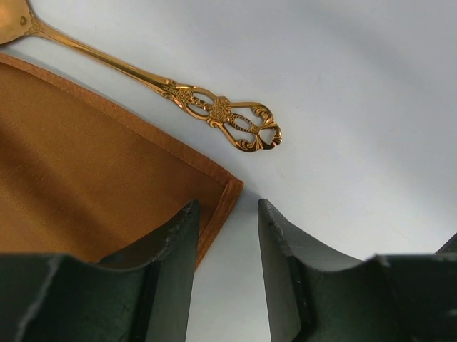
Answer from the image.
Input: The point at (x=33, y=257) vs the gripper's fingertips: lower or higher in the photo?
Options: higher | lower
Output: lower
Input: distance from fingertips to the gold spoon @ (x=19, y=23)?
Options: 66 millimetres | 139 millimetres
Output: 139 millimetres
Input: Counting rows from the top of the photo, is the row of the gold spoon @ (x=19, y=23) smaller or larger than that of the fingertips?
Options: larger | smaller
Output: smaller
